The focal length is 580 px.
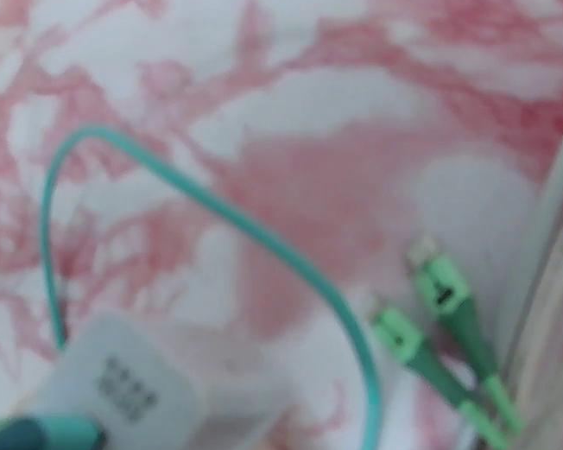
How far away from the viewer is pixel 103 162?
0.19 metres

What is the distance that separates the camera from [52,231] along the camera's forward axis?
204 millimetres

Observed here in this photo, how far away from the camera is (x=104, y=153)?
19.4 cm

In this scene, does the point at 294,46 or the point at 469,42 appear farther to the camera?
the point at 294,46

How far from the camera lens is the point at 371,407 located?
5.65 inches

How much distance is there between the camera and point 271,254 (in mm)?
161

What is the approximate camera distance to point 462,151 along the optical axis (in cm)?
13.8

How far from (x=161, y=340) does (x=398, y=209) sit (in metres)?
0.08

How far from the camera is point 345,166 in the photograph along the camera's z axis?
153 millimetres

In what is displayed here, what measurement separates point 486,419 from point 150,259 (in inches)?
4.49

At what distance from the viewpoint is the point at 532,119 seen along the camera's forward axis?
13.0 cm

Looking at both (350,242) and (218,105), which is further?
(218,105)

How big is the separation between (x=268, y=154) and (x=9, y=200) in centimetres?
12.0

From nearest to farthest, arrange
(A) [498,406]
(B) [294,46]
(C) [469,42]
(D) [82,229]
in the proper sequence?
(A) [498,406] < (C) [469,42] < (B) [294,46] < (D) [82,229]

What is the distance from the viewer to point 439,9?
0.465 ft

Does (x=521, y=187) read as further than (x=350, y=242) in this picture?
No

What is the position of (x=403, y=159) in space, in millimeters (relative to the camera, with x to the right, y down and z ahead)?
(32, -17, 145)

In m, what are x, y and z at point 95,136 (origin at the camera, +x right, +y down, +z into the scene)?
(-0.065, -0.032, 0.196)

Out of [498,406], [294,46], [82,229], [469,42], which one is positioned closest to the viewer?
[498,406]

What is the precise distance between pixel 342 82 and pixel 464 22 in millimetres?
38

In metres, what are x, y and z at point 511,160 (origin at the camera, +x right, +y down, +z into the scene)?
(0.057, -0.016, 0.132)

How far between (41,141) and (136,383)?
0.517 feet

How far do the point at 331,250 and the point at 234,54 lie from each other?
0.07 meters
